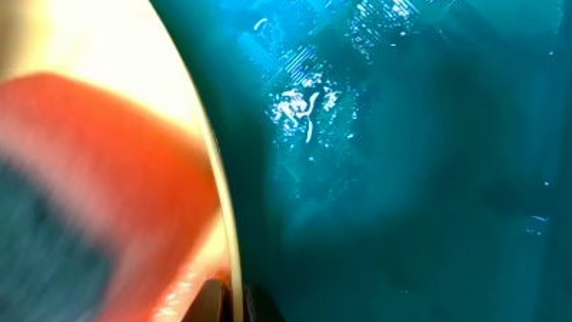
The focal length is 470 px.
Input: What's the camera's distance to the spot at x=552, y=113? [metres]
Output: 0.080 metres
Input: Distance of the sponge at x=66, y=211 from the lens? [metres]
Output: 0.097 metres
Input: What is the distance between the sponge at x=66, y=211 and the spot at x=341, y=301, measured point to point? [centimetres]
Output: 6.1 centimetres
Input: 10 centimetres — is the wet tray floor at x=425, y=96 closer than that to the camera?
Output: Yes
